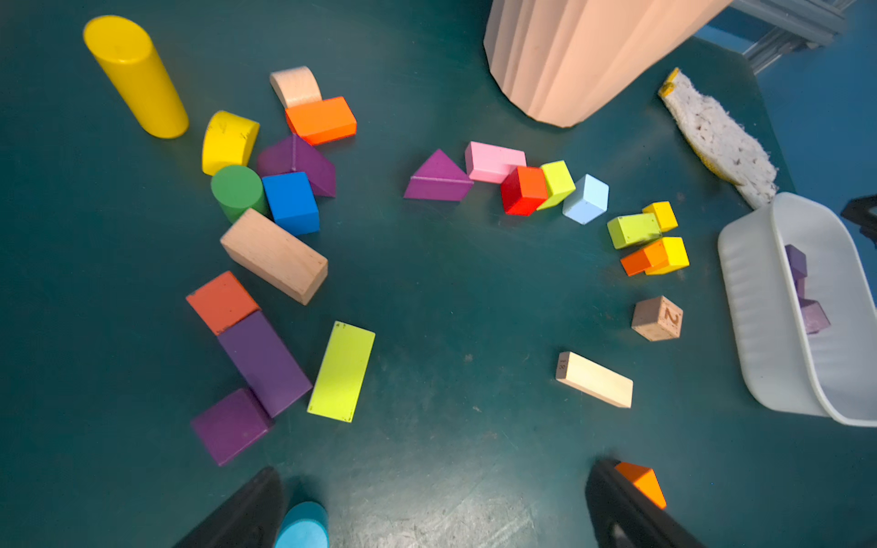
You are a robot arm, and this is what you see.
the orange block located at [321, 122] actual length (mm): 51
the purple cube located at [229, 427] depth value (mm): 173
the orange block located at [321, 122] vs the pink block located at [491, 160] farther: pink block
